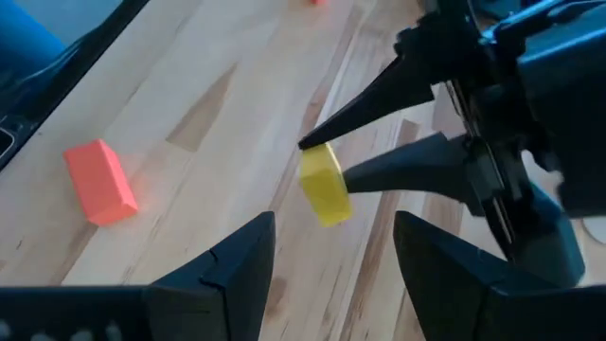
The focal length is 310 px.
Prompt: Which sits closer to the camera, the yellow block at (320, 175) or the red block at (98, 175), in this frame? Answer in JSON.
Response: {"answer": "yellow block"}

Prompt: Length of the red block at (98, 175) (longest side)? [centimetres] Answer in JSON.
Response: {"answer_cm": 6.6}

